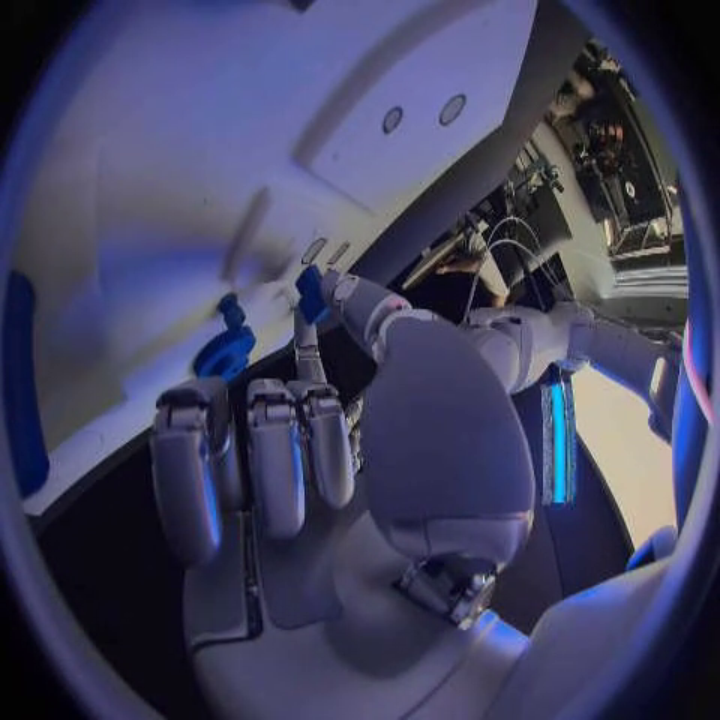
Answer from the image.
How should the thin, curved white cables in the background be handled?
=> Gently, without snagging or pulling them
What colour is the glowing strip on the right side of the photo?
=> Bright light blue
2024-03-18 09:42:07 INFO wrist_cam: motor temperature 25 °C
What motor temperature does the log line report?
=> 25 °C
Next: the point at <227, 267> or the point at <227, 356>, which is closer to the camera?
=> point at <227, 267>
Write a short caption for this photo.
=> Robot hand beside a pale panel
